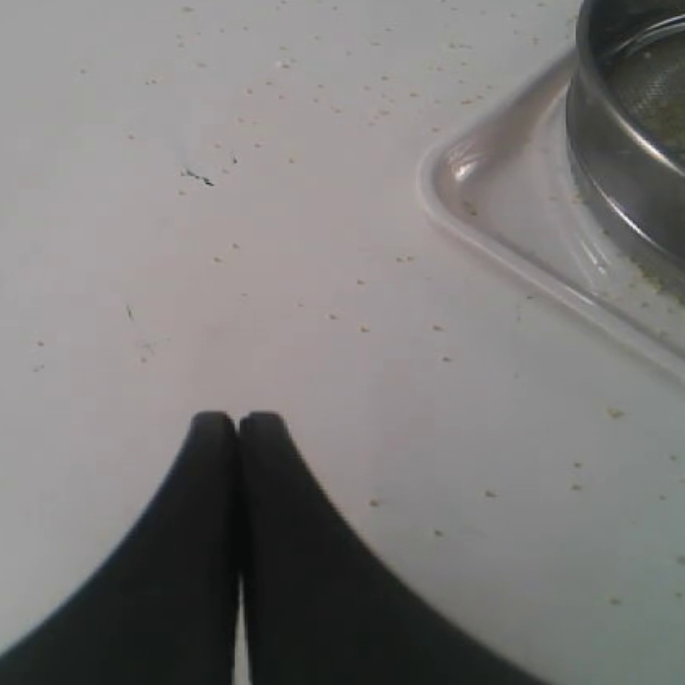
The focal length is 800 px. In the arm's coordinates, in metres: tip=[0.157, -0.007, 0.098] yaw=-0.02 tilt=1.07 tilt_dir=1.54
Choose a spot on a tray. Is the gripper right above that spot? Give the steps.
Tray: at (496, 186)
Spot straight below the gripper: (223, 665)
Gap right in the picture ≈ 0.104 m
Gap up in the picture ≈ 0.167 m
Picture right, in the arm's axes = (cos(yaw), sin(yaw)) = (cos(-0.02), sin(-0.02)) = (1.000, -0.020)
Picture up, in the arm's axes = (-sin(yaw), cos(yaw)) = (0.020, 1.000)
Move = gap right * picture right + gap up * picture up = 0.104 * (1.000, -0.020) + 0.167 * (0.020, 1.000) = (0.107, 0.165) m
Goal = tip + move = (0.157, -0.007) + (0.107, 0.165) = (0.264, 0.158) m
Distance to move = sqrt(0.107^2 + 0.165^2) = 0.197 m
Lined up (within 0.02 m)? 0.197 >= 0.02, so no
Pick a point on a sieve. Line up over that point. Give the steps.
Sieve: at (659, 85)
Spot straight below the gripper: (223, 665)
Gap right in the picture ≈ 0.176 m
Gap up in the picture ≈ 0.215 m
Picture right, in the arm's axes = (cos(yaw), sin(yaw)) = (cos(-0.02), sin(-0.02)) = (1.000, -0.020)
Picture up, in the arm's axes = (-sin(yaw), cos(yaw)) = (0.020, 1.000)
Move = gap right * picture right + gap up * picture up = 0.176 * (1.000, -0.020) + 0.215 * (0.020, 1.000) = (0.180, 0.211) m
Goal = tip + move = (0.157, -0.007) + (0.180, 0.211) = (0.337, 0.204) m
Distance to move = sqrt(0.180^2 + 0.211^2) = 0.277 m
Lined up before moving (within 0.02 m)? 0.277 >= 0.02, so no
